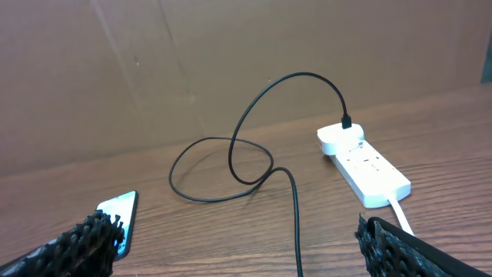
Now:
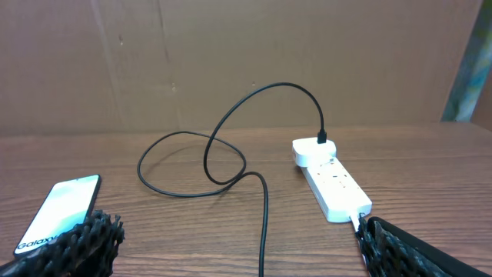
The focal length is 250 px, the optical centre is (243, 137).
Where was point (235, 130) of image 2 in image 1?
[259, 128]
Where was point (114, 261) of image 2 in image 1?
[160, 271]
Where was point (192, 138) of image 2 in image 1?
[217, 142]
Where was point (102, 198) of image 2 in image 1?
[141, 212]
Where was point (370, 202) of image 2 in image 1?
[408, 182]
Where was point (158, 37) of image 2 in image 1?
[170, 51]
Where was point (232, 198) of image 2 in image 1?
[263, 196]
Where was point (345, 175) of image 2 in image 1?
[377, 158]
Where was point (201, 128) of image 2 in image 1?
[224, 132]
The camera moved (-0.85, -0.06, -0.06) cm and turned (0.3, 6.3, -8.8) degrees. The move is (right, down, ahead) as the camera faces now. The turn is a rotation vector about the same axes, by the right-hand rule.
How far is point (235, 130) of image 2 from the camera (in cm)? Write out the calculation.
Match in image 1: (259, 128)
Lens distortion: small
With the camera's turn undone = (259, 128) rotated by (-0.3, -6.3, 8.8) degrees = (233, 130)
Shift in x = 233 - 235 = -2 px, too small to triangulate
Depth by eye: about 62.8 cm
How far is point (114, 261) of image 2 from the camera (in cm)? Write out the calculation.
Match in image 1: (160, 271)
Lens distortion: small
With the camera's turn undone = (160, 271) rotated by (-0.3, -6.3, 8.8) degrees = (107, 262)
Shift in x = 107 - 114 = -7 px, too small to triangulate
Depth by eye: about 29.5 cm
